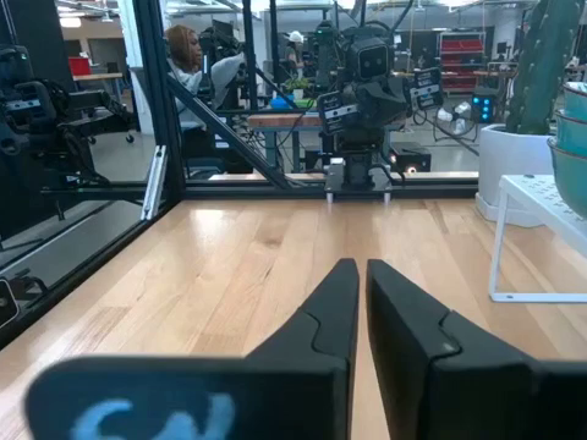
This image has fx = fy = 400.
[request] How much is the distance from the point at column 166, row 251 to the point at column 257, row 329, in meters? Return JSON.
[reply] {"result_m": 0.270}
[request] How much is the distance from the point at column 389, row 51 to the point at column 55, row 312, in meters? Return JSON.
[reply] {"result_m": 0.545}
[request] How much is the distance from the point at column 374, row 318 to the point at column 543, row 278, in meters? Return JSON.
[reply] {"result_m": 0.507}
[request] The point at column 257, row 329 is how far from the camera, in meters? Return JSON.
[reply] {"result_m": 0.436}
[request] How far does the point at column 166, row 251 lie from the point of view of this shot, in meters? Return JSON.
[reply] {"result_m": 0.642}
